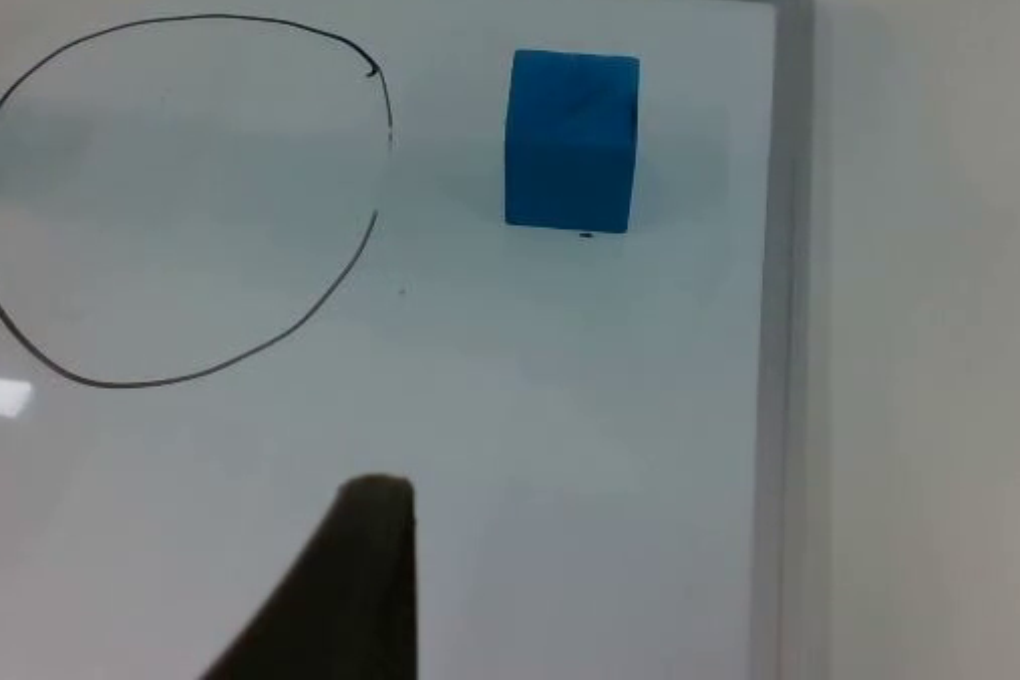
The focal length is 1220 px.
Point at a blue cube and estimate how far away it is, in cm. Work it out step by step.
Location: (572, 107)
Edge pixels: (565, 227), (576, 54)
Size in the image = √((576 - 565)² + (227 - 54)²) = 173 px
Actual size ≈ 6.7 cm
Depth = focal length × actual size / size in the image = 1220 × 6.7 / 173 = 47.2 cm
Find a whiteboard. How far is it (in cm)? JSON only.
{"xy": [572, 393], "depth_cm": 43.2}
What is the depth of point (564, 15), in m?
0.566
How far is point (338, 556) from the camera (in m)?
0.099
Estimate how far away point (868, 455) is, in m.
0.415
